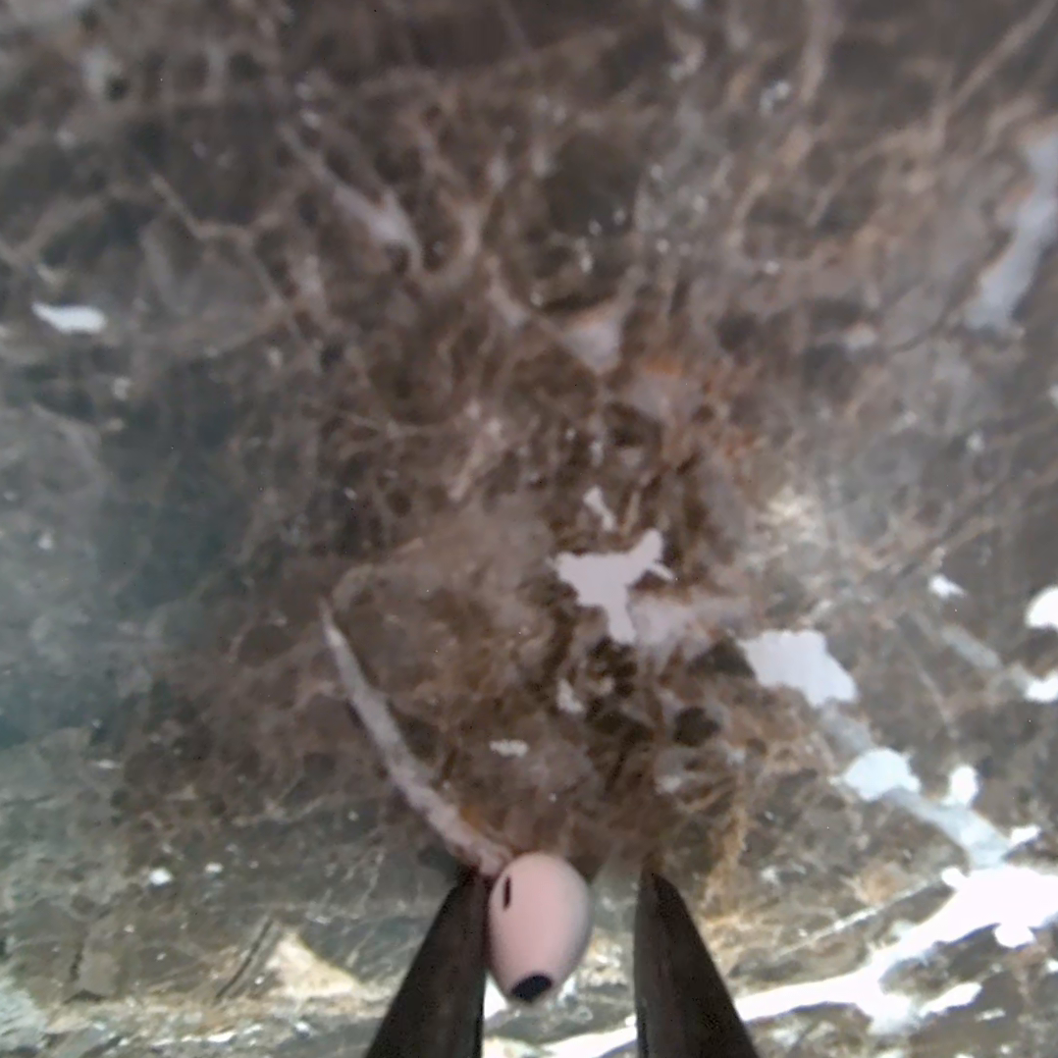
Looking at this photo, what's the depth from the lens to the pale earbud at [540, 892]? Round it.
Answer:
8 cm
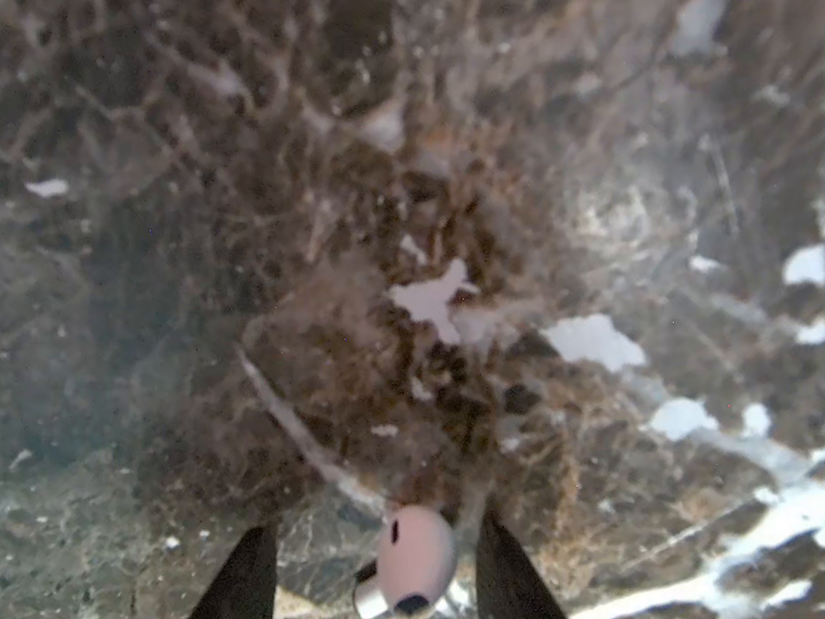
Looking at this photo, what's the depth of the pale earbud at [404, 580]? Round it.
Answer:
8 cm
